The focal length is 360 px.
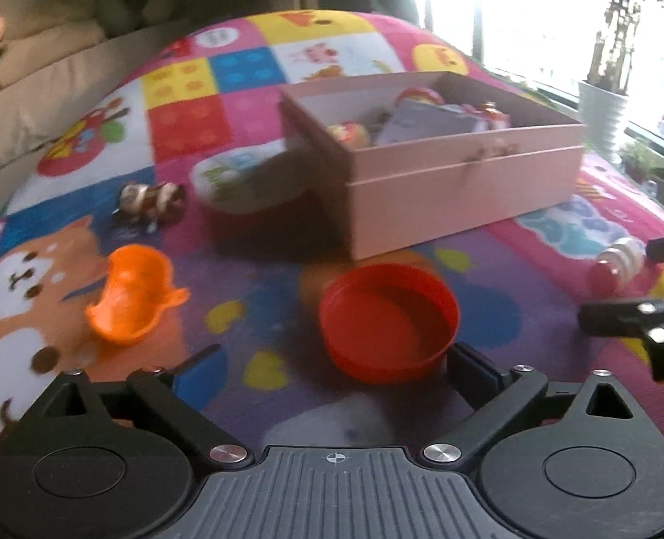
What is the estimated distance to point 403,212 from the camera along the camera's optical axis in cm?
20.0

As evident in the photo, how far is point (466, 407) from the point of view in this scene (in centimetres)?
13.7

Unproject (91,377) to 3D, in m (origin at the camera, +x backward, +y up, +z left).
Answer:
(-0.155, -0.058, 0.127)

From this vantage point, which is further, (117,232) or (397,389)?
(117,232)

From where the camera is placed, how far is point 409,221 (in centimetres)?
20.5

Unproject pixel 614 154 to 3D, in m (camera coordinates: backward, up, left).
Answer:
(-1.327, 0.559, -1.396)

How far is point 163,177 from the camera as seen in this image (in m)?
0.334

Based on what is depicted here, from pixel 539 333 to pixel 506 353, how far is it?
2.5 centimetres

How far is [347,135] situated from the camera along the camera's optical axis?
0.967ft

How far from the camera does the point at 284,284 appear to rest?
20.3cm

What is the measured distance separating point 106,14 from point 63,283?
1.183 meters

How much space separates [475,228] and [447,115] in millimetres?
86

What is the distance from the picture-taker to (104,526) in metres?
0.037

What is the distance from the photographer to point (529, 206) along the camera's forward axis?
0.770ft

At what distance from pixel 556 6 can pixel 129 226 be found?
2695 mm

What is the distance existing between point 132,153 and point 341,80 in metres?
0.247

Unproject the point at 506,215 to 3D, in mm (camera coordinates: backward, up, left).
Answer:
(-232, 37, -122)

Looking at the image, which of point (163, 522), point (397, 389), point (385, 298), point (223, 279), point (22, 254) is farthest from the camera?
point (22, 254)

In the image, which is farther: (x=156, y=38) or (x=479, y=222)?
(x=156, y=38)

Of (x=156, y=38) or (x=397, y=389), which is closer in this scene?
(x=397, y=389)

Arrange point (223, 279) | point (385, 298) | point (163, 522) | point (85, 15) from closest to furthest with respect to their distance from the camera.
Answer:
point (163, 522) → point (385, 298) → point (223, 279) → point (85, 15)

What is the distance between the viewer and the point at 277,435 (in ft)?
0.440

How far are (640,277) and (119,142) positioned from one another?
516 millimetres
